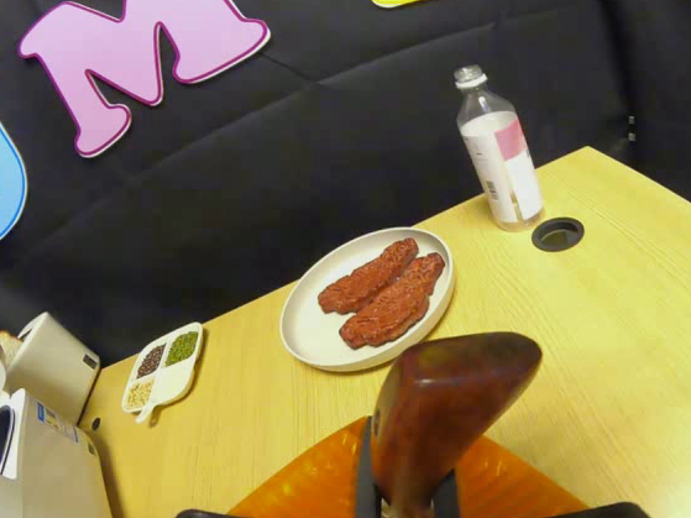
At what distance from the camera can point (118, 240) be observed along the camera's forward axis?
1.905ft

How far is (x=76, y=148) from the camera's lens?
48.9cm

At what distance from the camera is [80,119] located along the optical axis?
0.47 meters

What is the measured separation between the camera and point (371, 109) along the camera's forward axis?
531 millimetres

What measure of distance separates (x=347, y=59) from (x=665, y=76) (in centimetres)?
53.6

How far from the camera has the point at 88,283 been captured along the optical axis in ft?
1.99

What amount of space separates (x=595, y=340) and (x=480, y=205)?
0.26 metres

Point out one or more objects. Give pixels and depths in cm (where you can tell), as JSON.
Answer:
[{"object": "plastic bottle", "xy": [498, 152], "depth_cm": 33.4}, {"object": "dark wooden spoon", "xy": [439, 408], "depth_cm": 7.2}, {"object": "beige box", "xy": [53, 362]}, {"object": "cooker", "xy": [35, 486]}]

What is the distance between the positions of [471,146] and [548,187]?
14.3 cm

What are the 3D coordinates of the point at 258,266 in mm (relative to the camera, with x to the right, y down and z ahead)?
(-143, 14, 642)

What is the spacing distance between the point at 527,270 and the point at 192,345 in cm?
42.1

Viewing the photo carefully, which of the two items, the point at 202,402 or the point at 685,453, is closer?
the point at 685,453

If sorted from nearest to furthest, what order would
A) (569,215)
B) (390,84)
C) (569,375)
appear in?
(569,375) → (569,215) → (390,84)

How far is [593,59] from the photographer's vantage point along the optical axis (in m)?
0.51

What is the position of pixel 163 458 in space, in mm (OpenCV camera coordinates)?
(-217, 254, 362)

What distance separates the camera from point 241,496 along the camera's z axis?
0.928 ft

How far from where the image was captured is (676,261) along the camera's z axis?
0.803 ft

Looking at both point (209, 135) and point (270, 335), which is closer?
point (270, 335)
